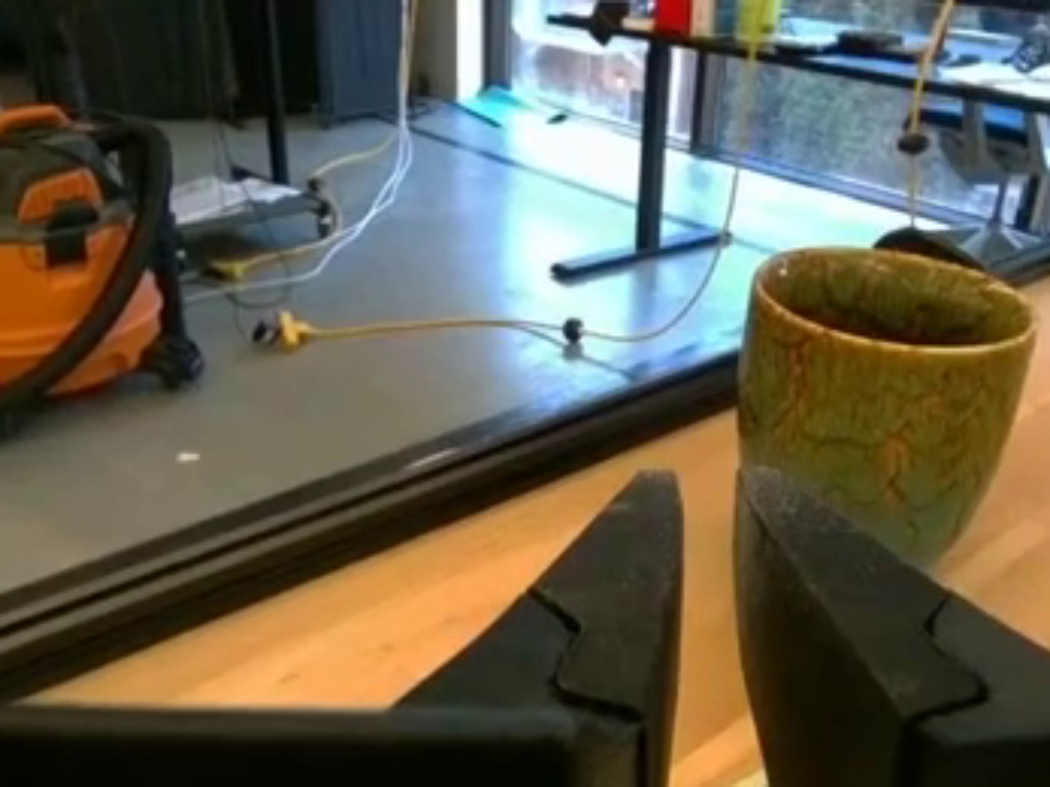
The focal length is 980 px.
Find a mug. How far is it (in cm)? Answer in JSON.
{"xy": [885, 388], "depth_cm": 31.7}
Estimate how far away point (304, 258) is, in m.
3.366
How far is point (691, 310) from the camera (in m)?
3.113
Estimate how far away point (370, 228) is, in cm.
369.2
